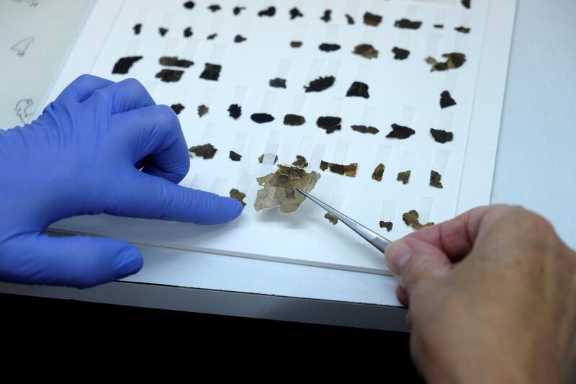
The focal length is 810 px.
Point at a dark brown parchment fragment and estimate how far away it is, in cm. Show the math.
Location: (284, 189)
Endpoints: (254, 202), (319, 173)
Size in the image = √((319 - 254)² + (202 - 173)²) = 71 px
Actual size ≈ 4.9 cm
Distance from the camera = focal length · actual size / size in the image = 810 · 4.9 / 71 = 55.9 cm
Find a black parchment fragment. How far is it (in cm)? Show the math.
Location: (448, 63)
Endpoints: (426, 62), (465, 58)
Size in the image = √((465 - 426)² + (62 - 58)²) = 39 px
Actual size ≈ 3.0 cm
Distance from the camera = focal length · actual size / size in the image = 810 · 3.0 / 39 = 62.3 cm
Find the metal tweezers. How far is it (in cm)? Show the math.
Location: (353, 225)
Endpoints: (296, 188), (387, 246)
Size in the image = √((387 - 296)² + (246 - 188)²) = 108 px
Actual size ≈ 7.0 cm
Distance from the camera = focal length · actual size / size in the image = 810 · 7.0 / 108 = 52.5 cm
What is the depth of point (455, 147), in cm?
58.3
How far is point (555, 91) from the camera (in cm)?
61.5
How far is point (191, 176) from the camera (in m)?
0.584
